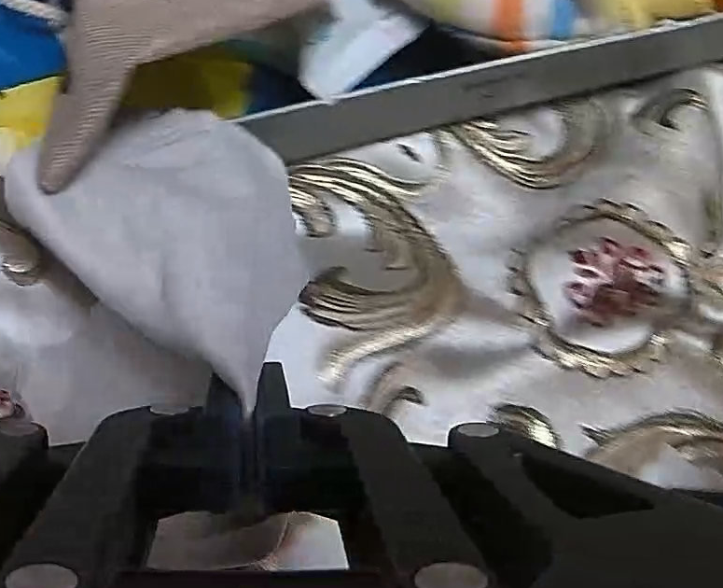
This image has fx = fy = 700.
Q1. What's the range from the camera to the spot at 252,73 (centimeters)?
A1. About 25.0cm.

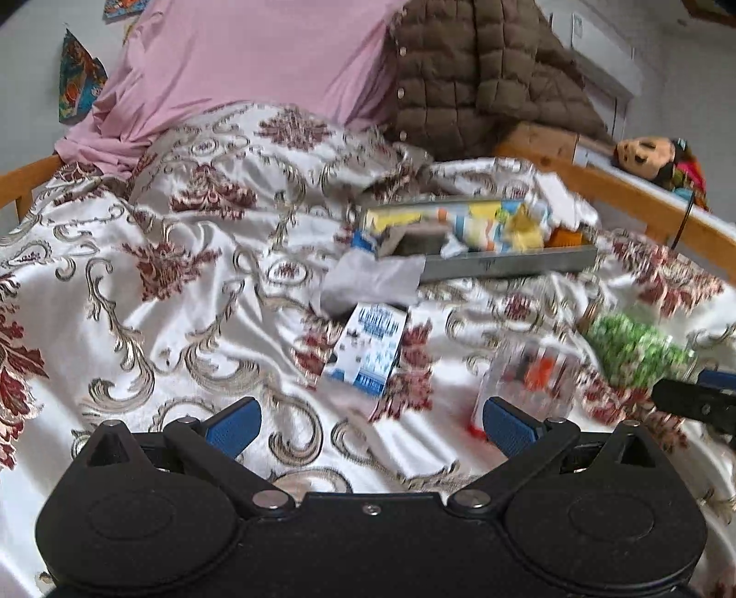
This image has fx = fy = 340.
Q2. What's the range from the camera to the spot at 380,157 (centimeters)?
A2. About 71.3cm.

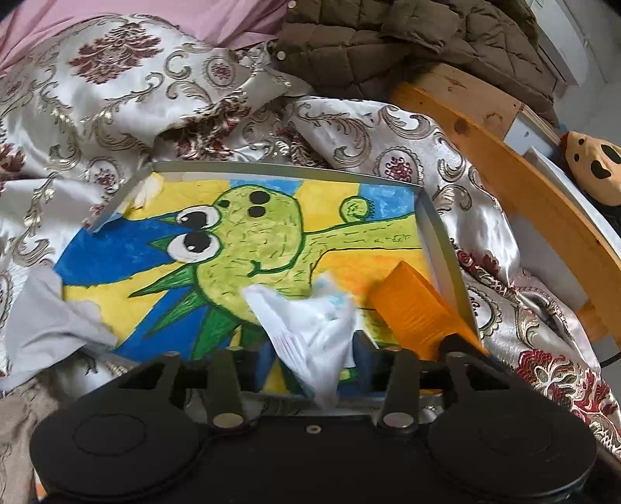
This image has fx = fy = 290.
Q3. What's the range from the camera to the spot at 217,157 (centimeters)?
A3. About 37.2cm.

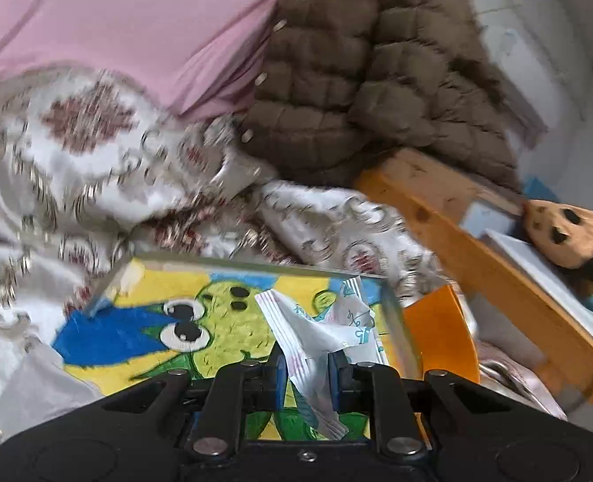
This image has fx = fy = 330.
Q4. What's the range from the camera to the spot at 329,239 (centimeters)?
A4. About 50.6cm.

